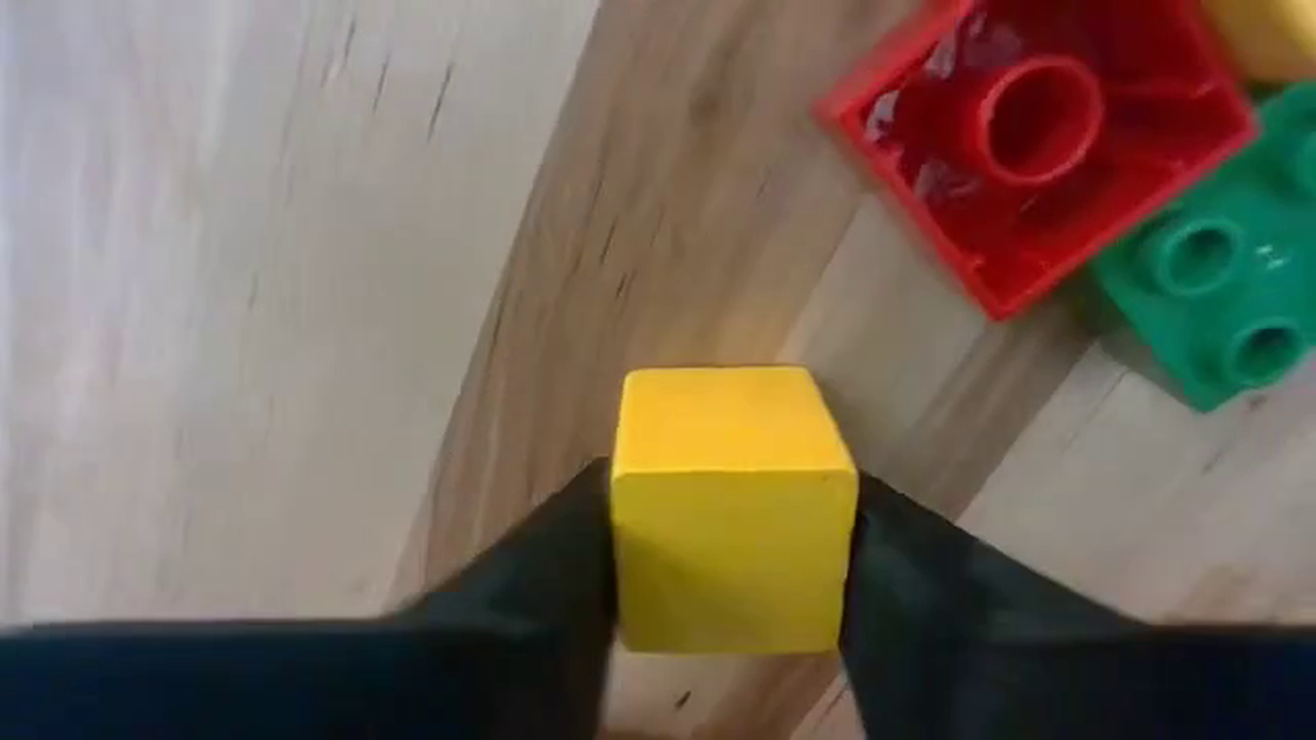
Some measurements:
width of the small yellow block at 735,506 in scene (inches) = 1
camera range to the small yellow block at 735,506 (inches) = 3
